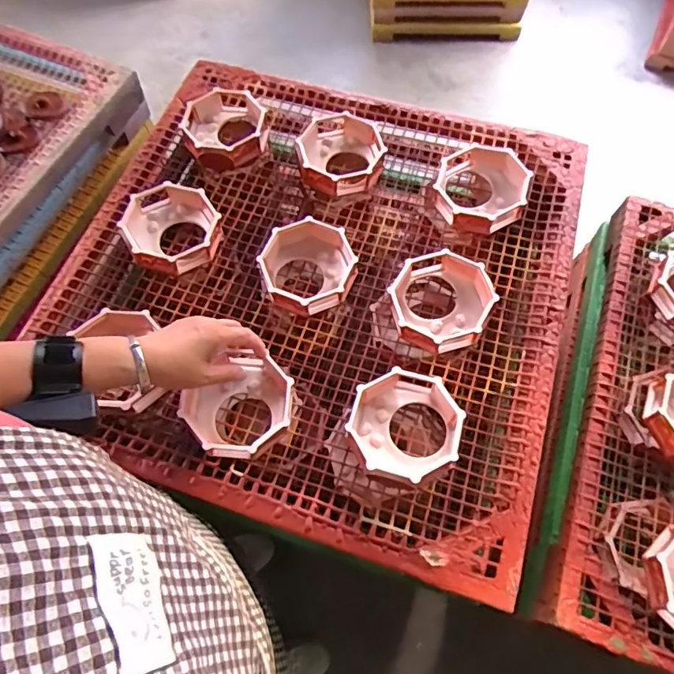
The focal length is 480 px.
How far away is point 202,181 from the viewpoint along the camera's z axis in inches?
28.77

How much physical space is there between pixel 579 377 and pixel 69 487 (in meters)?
0.65

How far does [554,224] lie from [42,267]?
0.81 meters

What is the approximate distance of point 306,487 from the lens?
53.1 cm

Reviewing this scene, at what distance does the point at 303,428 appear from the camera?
56.7 centimetres

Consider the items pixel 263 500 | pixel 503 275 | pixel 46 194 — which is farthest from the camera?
pixel 46 194

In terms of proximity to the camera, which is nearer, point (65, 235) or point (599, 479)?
point (599, 479)

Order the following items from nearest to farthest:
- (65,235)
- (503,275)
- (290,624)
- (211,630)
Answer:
1. (211,630)
2. (503,275)
3. (65,235)
4. (290,624)

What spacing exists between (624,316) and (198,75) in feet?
2.46

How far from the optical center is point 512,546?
1.598ft

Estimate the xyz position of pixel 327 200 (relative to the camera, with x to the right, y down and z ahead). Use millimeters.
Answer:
(-14, -201, 712)

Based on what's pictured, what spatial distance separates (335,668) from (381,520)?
2.817 ft

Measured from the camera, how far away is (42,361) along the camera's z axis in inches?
16.21

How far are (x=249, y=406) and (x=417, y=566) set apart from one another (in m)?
0.25

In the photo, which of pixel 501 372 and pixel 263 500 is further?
pixel 501 372

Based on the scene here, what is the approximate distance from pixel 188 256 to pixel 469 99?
66.71 inches

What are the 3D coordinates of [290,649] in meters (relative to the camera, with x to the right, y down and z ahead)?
(-0.108, 0.717, 1.113)

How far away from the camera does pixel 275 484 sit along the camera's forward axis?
52.6cm

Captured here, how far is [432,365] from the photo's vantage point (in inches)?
22.78

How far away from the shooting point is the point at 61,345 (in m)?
0.42

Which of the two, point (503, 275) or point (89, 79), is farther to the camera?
point (89, 79)

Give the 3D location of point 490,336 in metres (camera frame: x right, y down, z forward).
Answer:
(0.186, 0.000, 0.588)

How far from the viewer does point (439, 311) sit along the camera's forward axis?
0.63 m
